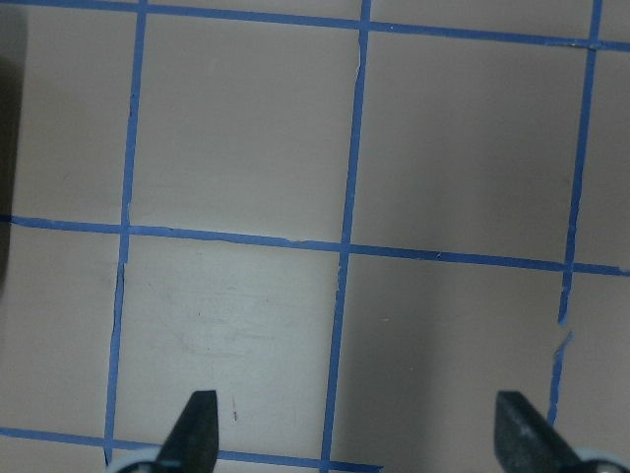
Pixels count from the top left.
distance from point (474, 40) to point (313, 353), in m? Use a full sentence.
The estimated distance from point (313, 353) to point (474, 40) is 0.378 metres.

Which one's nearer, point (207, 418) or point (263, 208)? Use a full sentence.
Looking at point (207, 418) and point (263, 208), what sits nearer the lens is point (207, 418).

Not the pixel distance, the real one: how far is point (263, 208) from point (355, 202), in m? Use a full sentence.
Taking depth into account, point (263, 208) and point (355, 202) are 0.100 metres apart.

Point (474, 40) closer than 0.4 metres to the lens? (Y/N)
N

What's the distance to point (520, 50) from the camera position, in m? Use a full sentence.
Seen from the camera, point (520, 50) lies at a depth of 0.486 metres.

